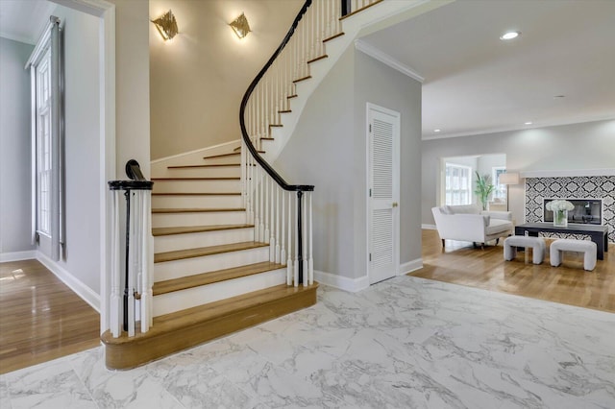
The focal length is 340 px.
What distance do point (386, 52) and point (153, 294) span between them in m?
3.45

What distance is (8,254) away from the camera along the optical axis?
5.10 meters

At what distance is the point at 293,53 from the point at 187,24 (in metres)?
1.91

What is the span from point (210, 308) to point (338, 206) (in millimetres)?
1773

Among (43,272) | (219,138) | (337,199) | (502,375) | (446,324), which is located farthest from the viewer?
(219,138)

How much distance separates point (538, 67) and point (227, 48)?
4.50 meters

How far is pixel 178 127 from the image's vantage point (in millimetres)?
5016

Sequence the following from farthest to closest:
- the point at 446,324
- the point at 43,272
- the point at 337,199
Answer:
the point at 43,272 > the point at 337,199 > the point at 446,324

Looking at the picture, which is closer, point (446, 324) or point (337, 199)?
point (446, 324)

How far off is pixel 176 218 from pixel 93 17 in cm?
194

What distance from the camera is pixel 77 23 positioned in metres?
3.37

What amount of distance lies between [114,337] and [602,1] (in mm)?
4514

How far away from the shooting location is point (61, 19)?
387 cm

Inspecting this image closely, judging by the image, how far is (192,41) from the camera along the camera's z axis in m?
5.12

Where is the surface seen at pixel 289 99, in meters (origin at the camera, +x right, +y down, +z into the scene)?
(-0.22, -1.31, 4.22)

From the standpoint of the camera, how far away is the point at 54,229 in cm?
397

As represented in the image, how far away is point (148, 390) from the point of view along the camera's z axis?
6.05 ft

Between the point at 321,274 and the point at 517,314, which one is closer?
the point at 517,314

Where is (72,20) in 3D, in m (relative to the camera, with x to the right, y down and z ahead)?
(-2.44, -1.91, 3.51)

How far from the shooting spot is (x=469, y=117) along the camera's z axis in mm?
7219

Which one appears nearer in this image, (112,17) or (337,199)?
(112,17)

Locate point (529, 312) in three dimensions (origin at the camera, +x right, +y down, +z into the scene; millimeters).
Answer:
(2002, 973, 3043)

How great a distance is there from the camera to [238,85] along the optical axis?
5.64m
